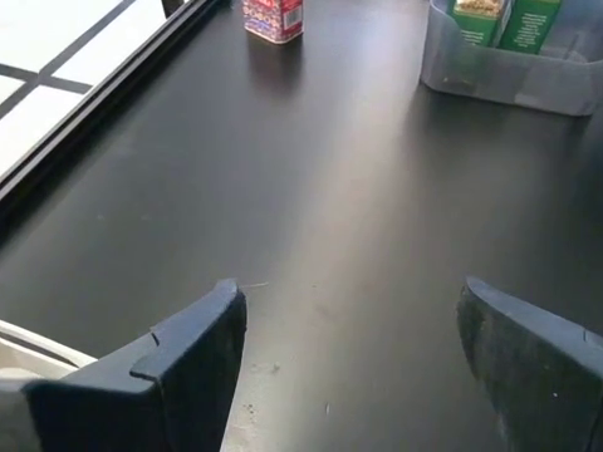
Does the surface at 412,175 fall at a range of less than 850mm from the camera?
Yes.
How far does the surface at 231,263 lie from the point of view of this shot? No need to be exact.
Its depth is about 309mm.
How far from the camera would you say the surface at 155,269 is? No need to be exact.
Around 308mm.
